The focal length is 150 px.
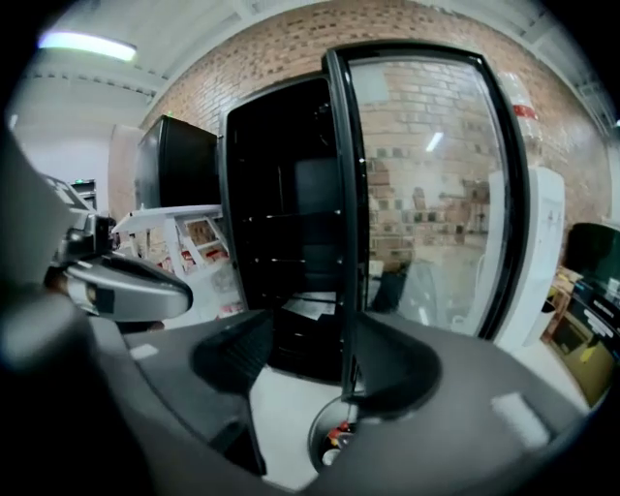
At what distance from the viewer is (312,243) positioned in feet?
2.20

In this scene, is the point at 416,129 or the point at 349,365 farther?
the point at 416,129

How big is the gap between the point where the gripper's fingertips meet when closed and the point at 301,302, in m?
0.61

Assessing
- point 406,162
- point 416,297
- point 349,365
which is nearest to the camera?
point 349,365

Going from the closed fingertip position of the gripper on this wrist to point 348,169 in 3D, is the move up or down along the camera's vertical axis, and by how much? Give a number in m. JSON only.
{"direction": "up", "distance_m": 0.179}

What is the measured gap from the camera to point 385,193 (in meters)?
0.62

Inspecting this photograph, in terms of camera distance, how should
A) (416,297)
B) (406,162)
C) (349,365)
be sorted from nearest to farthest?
1. (349,365)
2. (416,297)
3. (406,162)

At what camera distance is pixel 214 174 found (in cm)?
74.4

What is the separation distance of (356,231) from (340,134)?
0.17 m

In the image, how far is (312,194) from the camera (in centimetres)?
63.2

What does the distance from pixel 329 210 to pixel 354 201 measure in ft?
1.30

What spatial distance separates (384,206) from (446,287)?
505 millimetres

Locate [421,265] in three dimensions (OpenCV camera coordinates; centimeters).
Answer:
(51.9, 10.3, 59.3)

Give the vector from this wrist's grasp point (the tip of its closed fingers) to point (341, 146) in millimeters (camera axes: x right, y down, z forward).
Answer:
(57, -219, 114)

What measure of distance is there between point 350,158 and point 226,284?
31.05 inches

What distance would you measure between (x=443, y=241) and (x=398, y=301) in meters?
0.41

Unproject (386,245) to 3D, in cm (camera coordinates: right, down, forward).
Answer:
(36.3, 0.7, 67.2)

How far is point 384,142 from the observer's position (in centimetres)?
55.8

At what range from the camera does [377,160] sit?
58.8 centimetres

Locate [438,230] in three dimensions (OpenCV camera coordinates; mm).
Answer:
(614, -68, 580)

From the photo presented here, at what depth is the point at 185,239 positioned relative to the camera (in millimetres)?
479

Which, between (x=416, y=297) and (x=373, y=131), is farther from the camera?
(x=373, y=131)

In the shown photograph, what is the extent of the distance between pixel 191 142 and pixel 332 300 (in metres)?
1.09

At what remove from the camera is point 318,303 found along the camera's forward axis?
0.65m

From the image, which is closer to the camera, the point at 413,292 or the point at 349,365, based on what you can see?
the point at 349,365

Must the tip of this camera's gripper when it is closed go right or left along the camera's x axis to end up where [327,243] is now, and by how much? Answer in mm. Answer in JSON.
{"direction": "right", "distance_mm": 79}

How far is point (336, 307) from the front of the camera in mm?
607
